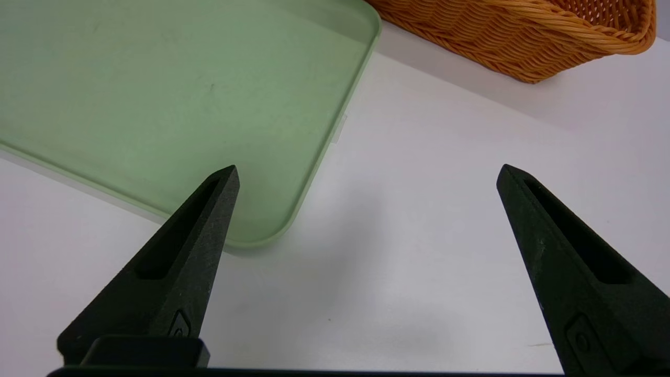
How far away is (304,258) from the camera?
23.7cm

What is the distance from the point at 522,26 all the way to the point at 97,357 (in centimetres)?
33.4

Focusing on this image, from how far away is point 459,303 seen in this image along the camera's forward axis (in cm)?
24.2

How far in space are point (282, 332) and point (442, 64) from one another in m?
0.283

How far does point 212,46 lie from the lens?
0.966 ft

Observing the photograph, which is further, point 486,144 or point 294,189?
point 486,144

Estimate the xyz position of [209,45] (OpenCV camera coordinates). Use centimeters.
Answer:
(-11.2, -12.7, 29.4)

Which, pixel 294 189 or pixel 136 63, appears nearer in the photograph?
pixel 294 189

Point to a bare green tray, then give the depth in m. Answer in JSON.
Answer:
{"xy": [157, 94], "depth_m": 0.267}

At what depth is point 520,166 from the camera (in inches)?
11.82

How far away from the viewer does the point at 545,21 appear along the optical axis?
255 millimetres

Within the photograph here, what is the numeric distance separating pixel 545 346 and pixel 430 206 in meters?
0.127

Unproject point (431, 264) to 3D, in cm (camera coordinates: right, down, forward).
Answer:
(6.9, 5.4, 25.0)

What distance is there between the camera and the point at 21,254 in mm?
209

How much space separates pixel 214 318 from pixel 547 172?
0.297 m

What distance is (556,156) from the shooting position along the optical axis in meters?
0.312

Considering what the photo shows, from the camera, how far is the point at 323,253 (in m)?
0.240

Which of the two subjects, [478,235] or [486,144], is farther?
[486,144]
